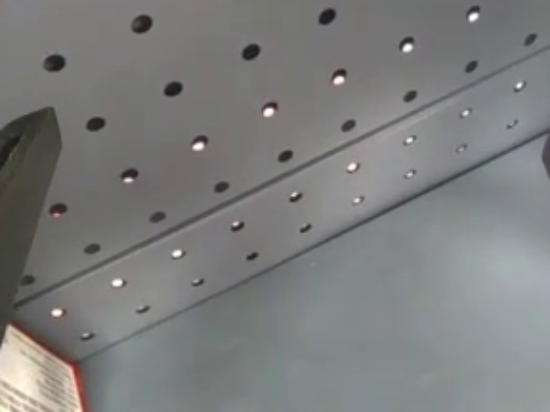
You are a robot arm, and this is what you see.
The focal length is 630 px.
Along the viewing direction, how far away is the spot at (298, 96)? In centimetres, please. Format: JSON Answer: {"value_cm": 20}
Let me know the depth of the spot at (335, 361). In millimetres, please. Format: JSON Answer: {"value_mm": 250}
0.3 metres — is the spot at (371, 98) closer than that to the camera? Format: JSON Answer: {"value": true}
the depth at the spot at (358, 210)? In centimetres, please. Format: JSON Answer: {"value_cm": 27}
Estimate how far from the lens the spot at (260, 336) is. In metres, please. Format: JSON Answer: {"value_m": 0.26}
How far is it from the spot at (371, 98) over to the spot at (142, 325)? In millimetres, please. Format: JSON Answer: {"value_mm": 134}
